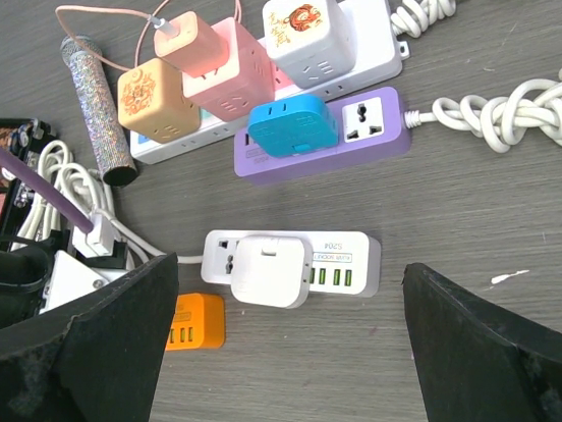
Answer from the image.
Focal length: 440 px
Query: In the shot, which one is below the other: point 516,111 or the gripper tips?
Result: the gripper tips
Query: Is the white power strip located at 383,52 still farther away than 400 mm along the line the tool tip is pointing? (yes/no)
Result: no
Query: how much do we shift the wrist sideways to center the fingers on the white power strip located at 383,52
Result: right 74 mm
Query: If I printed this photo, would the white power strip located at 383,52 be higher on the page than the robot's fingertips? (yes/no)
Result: yes
